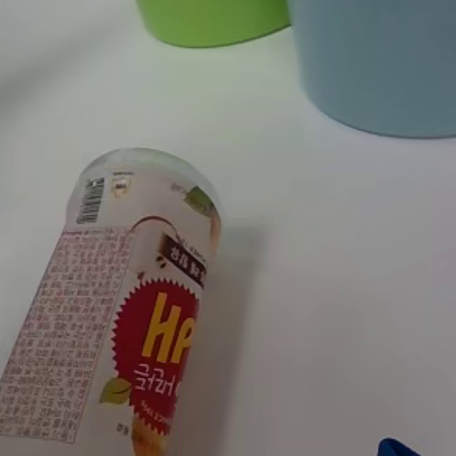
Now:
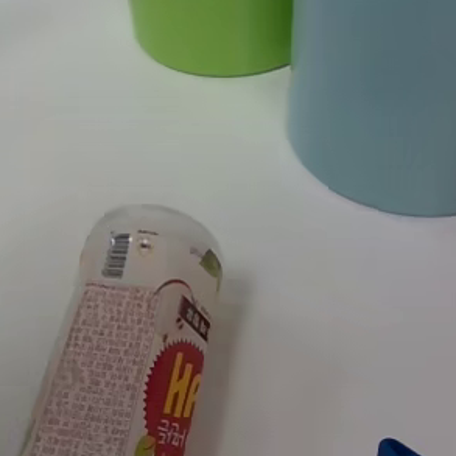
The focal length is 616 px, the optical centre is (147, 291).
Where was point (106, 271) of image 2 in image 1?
[81, 218]
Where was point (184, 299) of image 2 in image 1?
[166, 237]
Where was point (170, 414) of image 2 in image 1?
[151, 358]
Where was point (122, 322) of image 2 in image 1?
[92, 264]
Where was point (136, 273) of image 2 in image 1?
[110, 214]
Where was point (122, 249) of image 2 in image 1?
[97, 194]
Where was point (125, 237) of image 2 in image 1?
[100, 181]
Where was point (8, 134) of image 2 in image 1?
[22, 135]
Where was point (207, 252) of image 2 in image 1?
[194, 189]
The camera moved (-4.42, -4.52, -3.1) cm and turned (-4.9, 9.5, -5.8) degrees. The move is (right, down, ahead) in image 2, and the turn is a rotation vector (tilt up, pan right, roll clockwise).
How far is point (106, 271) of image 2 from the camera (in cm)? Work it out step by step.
Same point in image 1: (81, 218)
Lens distortion: small
Without the rotation = (81, 218) rotated by (4.9, -9.5, 5.8) degrees = (-16, 149)
Parallax in x = -16 − 106 = -122 px
Pixels from centre = -16 − 147 = -163 px
Depth = (focal length × move right − pixels from centre × move ahead) ÷ parallax = (616 × (-4.42) − (-163) × (-3.1)) ÷ (-122) = (-2722.72 − 505.3) ÷ (-122) = -3228.02 ÷ (-122) = 26.5 cm
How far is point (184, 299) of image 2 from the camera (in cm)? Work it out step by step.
Same point in image 1: (166, 237)
Lens distortion: small
Without the rotation = (166, 237) rotated by (4.9, -9.5, 5.8) degrees = (71, 180)
Parallax in y = 180 − 299 = -119 px
Pixels from centre = 180 − 291 = -111 px
Depth = (focal length × move down − pixels from centre × move ahead) ÷ parallax = (616 × (-4.52) − (-111) × (-3.1)) ÷ (-119) = (-2784.32 − 344.1) ÷ (-119) = -3128.42 ÷ (-119) = 26.3 cm
